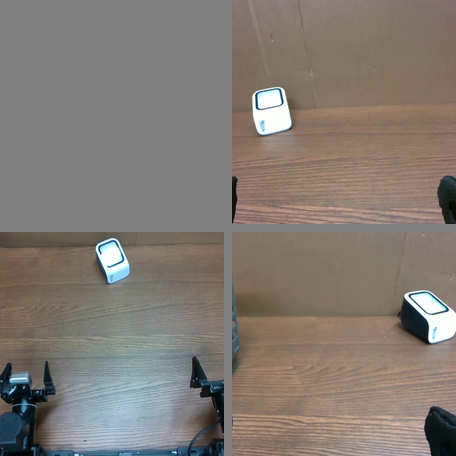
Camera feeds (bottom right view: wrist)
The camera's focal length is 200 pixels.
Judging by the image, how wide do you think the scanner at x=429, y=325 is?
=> Approximately 0.142 m
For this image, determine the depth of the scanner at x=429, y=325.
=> Approximately 0.442 m
